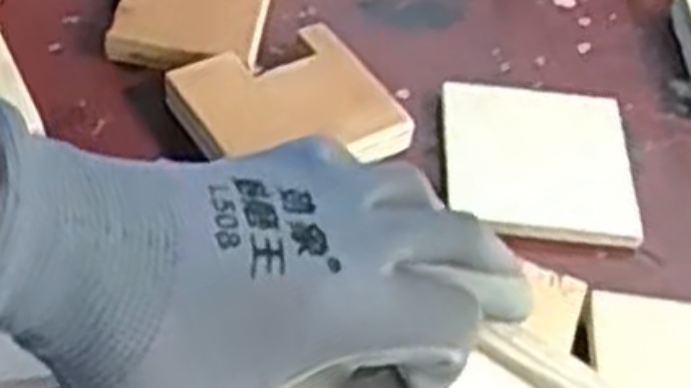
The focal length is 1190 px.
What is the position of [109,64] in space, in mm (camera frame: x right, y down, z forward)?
(-118, -65, 589)

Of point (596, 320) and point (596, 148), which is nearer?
point (596, 320)

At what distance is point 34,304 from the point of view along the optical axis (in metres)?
0.31

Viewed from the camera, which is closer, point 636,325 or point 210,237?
point 210,237

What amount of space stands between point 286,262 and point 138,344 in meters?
0.05

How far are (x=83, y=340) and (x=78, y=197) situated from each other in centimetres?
3.8

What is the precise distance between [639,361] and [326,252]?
205mm

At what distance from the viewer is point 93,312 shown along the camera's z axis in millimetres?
310

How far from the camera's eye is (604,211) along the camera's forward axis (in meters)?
0.56

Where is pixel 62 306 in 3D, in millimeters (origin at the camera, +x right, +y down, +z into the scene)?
(-74, 29, 308)

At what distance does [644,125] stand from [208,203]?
0.34 metres

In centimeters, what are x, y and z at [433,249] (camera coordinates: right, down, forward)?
(2.7, 1.7, 36.2)

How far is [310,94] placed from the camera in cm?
57.6

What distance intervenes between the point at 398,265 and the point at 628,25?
14.32 inches

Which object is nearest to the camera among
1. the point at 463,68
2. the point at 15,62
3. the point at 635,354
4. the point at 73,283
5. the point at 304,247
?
the point at 73,283

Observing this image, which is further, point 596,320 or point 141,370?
point 596,320

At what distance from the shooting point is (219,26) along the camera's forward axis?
0.61 metres

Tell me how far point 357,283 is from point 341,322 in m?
0.01

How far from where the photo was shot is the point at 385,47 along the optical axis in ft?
2.07

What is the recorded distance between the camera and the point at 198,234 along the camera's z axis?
0.33 m

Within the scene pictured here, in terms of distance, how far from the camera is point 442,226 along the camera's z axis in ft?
1.22

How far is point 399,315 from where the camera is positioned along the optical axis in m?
0.34

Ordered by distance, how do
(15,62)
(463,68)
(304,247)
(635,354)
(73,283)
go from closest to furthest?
(73,283), (304,247), (635,354), (15,62), (463,68)
